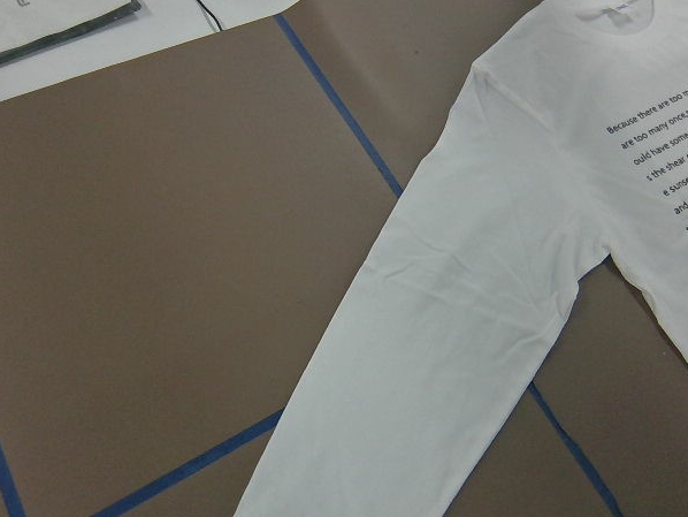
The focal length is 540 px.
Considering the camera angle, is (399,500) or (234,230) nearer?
(399,500)

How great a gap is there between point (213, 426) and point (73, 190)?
25.6cm

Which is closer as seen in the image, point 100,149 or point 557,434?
point 557,434

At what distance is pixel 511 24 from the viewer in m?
0.655

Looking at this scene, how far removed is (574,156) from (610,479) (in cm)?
32.7

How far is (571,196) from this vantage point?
0.554 m

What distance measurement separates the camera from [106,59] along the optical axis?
2.283ft

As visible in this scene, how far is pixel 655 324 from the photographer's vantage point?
50.4cm

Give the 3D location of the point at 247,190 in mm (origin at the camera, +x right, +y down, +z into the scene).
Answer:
(-92, -65, 518)

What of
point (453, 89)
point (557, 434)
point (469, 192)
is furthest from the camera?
point (453, 89)

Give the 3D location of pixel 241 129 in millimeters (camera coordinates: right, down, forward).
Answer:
(-104, -131, 547)

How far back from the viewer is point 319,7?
0.627 m

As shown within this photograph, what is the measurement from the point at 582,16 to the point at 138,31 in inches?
22.68

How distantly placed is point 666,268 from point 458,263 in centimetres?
21.3

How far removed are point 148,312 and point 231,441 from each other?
131mm

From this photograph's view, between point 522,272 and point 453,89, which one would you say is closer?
point 522,272

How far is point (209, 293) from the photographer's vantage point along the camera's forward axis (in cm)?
47.1

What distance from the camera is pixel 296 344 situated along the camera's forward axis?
1.509 feet

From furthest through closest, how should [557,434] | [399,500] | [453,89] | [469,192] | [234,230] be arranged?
1. [453,89]
2. [469,192]
3. [234,230]
4. [557,434]
5. [399,500]

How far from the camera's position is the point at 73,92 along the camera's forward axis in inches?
21.41

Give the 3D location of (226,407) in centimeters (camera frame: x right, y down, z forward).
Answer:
(-9.5, 12.0, 43.3)

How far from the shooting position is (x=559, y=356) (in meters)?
0.480

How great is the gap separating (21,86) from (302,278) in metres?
0.457
